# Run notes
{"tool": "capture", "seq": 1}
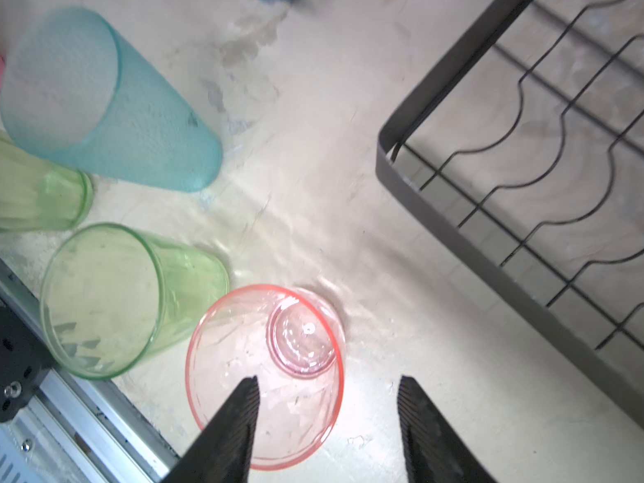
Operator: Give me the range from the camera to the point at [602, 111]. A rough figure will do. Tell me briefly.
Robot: Approximately 8 inches.
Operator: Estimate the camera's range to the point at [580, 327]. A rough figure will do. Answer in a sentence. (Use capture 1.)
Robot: The point at [580, 327] sits about 7 inches away.
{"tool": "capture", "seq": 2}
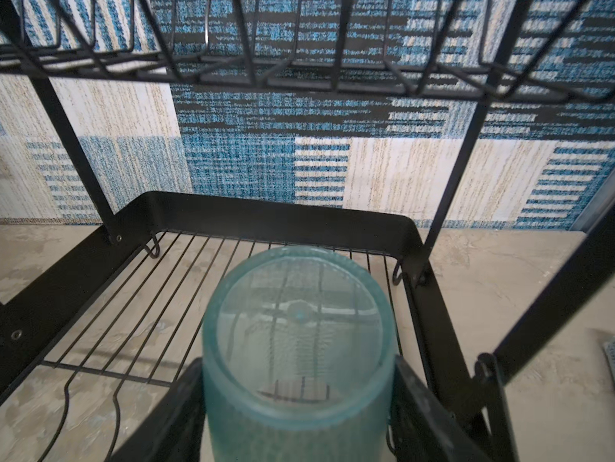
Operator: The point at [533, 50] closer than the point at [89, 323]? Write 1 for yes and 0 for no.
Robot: 0
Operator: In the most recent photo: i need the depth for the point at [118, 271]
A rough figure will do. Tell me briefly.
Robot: 10 inches, roughly.
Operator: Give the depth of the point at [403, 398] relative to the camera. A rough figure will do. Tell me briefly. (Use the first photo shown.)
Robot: Estimated at 4 inches.
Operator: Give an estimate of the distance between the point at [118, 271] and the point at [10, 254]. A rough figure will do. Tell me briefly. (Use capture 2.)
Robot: Around 7 inches.
